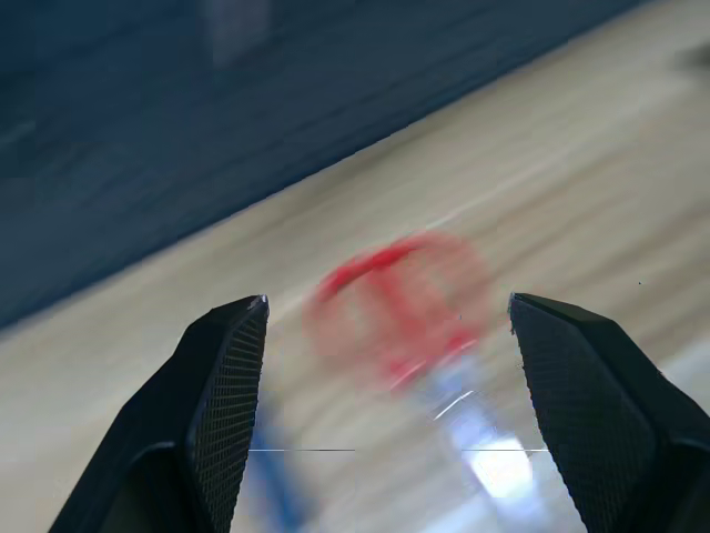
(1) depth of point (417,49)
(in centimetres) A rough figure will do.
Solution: 29
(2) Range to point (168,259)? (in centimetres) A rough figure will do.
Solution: 31
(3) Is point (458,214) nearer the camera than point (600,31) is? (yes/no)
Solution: Yes
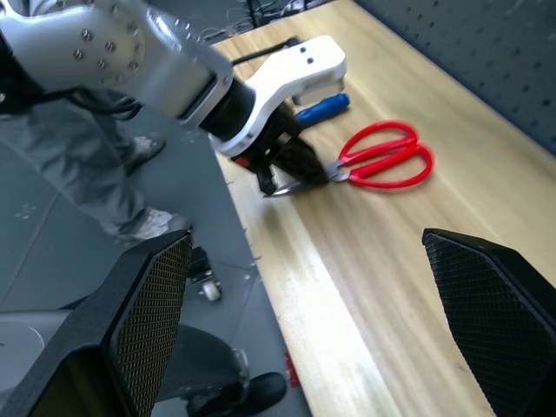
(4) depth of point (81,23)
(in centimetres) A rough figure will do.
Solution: 18
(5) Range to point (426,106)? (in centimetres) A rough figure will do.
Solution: 38
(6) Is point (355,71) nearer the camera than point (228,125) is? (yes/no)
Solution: No
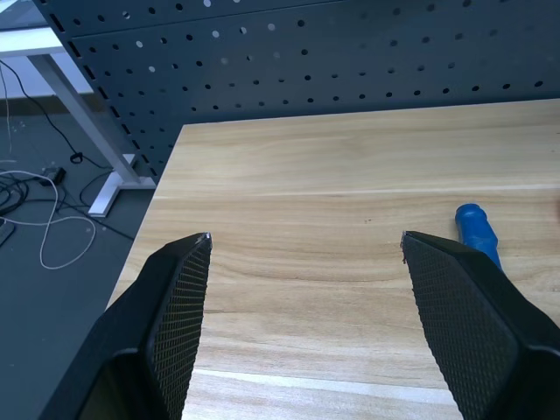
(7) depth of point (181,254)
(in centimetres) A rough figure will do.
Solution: 8
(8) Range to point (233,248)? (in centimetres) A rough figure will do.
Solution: 28
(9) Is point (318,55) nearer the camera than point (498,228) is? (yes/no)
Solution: No
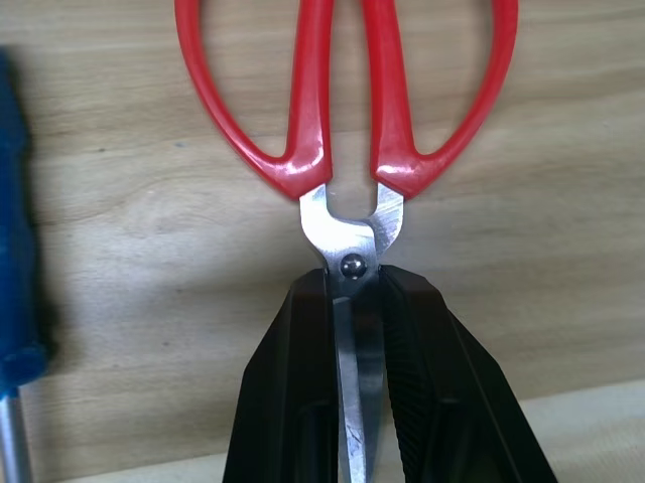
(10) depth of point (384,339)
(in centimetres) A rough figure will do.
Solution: 10
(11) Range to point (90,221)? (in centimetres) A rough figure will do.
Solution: 10
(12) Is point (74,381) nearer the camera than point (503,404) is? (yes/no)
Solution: No
